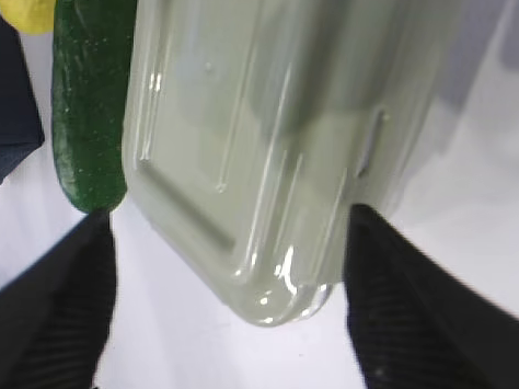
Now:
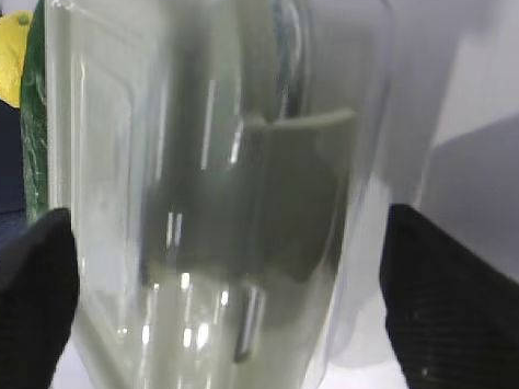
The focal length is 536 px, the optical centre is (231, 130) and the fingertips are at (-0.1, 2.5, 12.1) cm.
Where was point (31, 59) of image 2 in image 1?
out of view
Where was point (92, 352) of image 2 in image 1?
[180, 213]
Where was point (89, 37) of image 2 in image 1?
out of view
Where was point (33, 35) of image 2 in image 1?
out of view
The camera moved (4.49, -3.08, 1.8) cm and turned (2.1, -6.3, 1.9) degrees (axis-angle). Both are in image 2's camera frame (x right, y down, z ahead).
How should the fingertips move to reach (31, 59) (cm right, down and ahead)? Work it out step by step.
Match in image 1: out of view, so can't triangulate
Depth ≈ 26.2 cm
Right of the camera = (x − centre x) × depth ÷ focal length = (31 − 231) × 26.2 ÷ 536 = -9.8 cm
Down from the camera = (y − centre y) × depth ÷ focal length = (59 − 130) × 26.2 ÷ 536 = -3.5 cm
Offset = (right, down, depth) − fingertips = (-9.8, -3.5, 26.2) − (-0.1, 2.5, 12.1) = (-9.7, -6.0, 14.1) cm
Between the fingers? no
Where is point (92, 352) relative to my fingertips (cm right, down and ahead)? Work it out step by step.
Match in image 1: (180, 213)
Lens distortion: small
Without the rotation = (180, 213) rotated by (-2.1, 6.3, -1.9) degrees = (242, 234)
Shift in x = 242 − 92 = 150 px
Pixels from centre = 242 − 231 = 11 px
Depth = (focal length × move right − pixels from centre × move ahead) ÷ shift = (536 × 4.49 − 11 × 1.8) ÷ 150 = (2406.64 − 19.8) ÷ 150 = 2386.84 ÷ 150 = 15.9 cm
Right of the camera = (x − centre x) × depth ÷ focal length = (92 − 231) × 15.9 ÷ 536 = -4.1 cm
Down from the camera = (y − centre y) × depth ÷ focal length = (352 − 130) × 15.9 ÷ 536 = 6.6 cm
Offset = (right, down, depth) − fingertips = (-4.1, 6.6, 15.9) − (-0.1, 2.5, 12.1) = (-4.0, 4.1, 3.8) cm
Between the fingers? no
